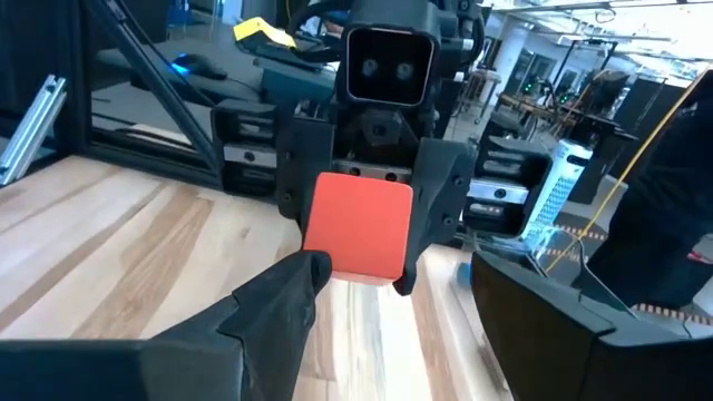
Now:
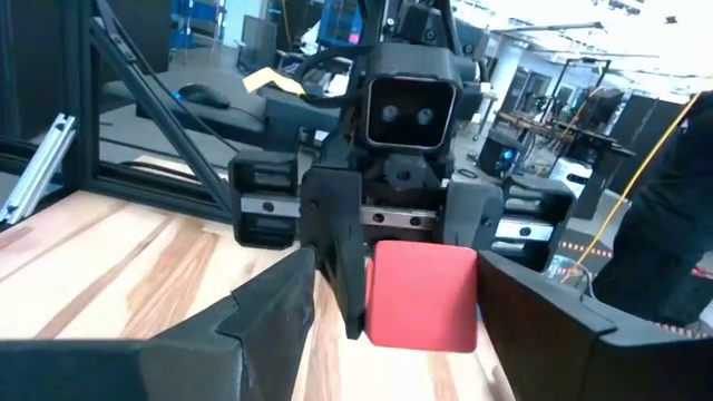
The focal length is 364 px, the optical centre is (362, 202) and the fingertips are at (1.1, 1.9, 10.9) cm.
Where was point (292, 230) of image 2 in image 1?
[274, 181]
